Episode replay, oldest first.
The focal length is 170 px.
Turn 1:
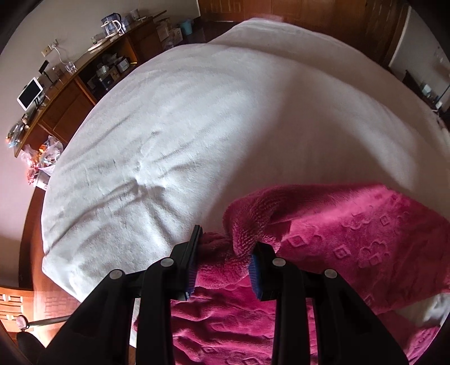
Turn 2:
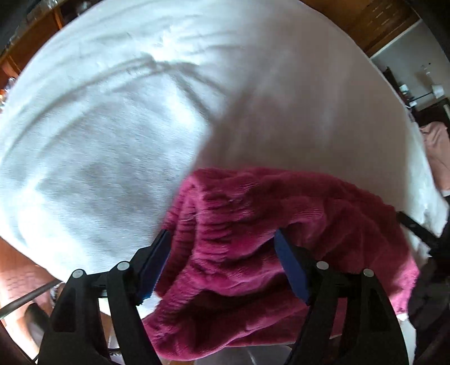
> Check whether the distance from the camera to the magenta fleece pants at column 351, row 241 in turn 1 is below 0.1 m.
No.
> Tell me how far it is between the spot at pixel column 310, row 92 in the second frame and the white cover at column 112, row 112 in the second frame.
0.291 m.
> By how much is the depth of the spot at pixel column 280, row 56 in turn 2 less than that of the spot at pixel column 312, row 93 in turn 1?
0.052 m.
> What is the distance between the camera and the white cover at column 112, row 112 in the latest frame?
0.171 m.
